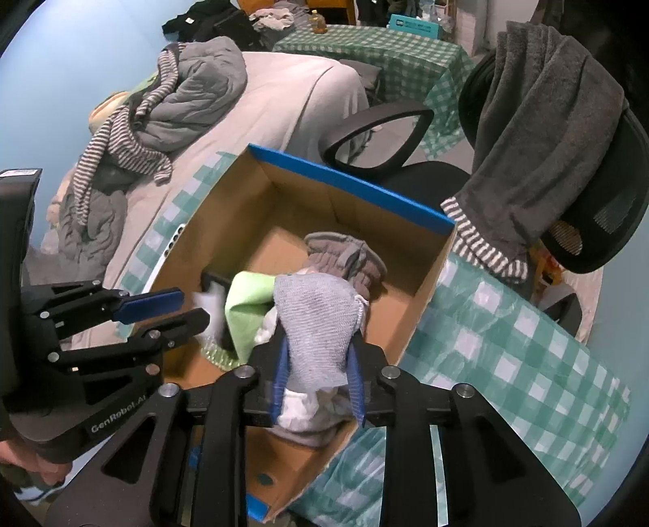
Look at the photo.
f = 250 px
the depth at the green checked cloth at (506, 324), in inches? 8.8
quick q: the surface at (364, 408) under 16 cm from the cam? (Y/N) Y
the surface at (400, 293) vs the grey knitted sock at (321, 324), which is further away surface at (400, 293)
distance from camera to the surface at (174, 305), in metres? 0.166
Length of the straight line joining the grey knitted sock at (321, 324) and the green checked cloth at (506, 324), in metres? 0.263
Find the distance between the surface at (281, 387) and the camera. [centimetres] 7.8
